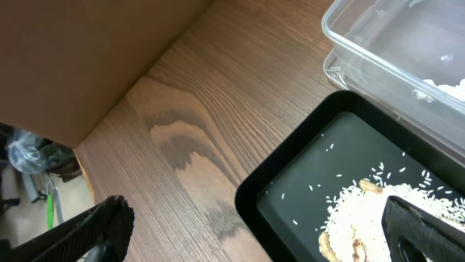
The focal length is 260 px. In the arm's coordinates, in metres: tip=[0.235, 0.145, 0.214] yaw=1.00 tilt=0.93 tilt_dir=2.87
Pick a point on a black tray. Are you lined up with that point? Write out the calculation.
Black tray: at (346, 124)
Spot straight below the gripper: (332, 226)
Offset right in the image ~ 0.029 m
Offset up in the image ~ 0.115 m
Image right, in the arm's axes = (cos(yaw), sin(yaw)) = (cos(1.00), sin(1.00)) = (0.540, 0.841)
Image up, in the arm's axes = (-sin(yaw), cos(yaw)) = (-0.841, 0.540)
Move = offset right * image right + offset up * image up = 0.029 * (0.540, 0.841) + 0.115 * (-0.841, 0.540) = (-0.081, 0.086) m
Target = tip + move = (0.235, 0.145) + (-0.081, 0.086) = (0.154, 0.231) m
Distance to move = sqrt((-0.081)**2 + 0.086**2) = 0.118 m
Lined up (within 0.02 m)? 0.118 >= 0.02, so no
